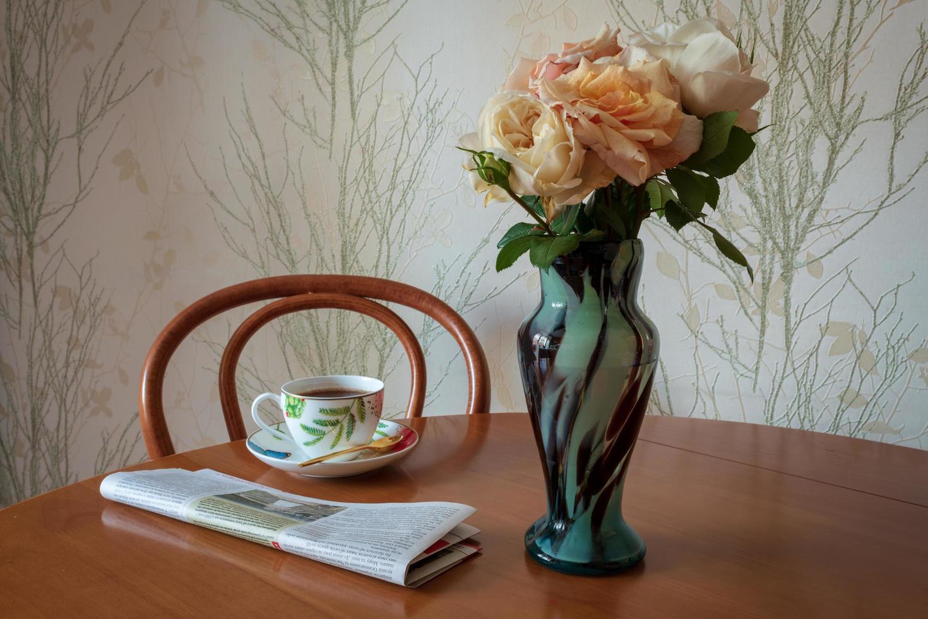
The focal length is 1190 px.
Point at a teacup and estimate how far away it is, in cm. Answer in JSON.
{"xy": [326, 413], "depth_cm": 107.9}
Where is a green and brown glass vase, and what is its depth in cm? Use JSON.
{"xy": [588, 403], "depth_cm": 84.9}
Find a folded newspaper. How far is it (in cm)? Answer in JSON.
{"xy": [309, 522], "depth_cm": 93.7}
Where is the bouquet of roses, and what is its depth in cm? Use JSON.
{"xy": [617, 138], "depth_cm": 77.5}
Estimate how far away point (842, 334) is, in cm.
136.8
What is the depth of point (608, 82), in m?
0.786
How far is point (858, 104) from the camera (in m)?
1.314
